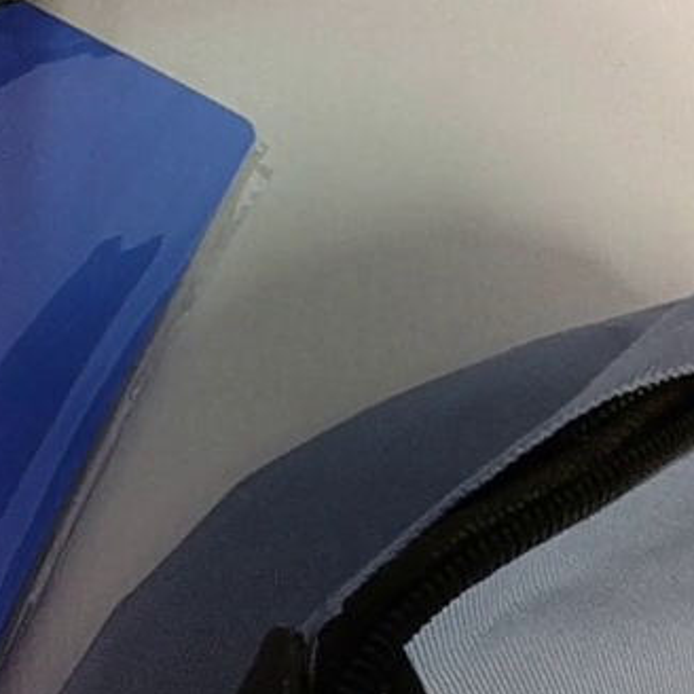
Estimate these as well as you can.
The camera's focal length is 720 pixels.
> Choose left or right: where is the gripper relative to the bag located at column 665, row 553 in the picture?
a. right
b. left
b.
> Would moving the gripper ahead by 11 centimetres carry its fingertips past the bag located at column 665, row 553?
a. Yes
b. No
a.
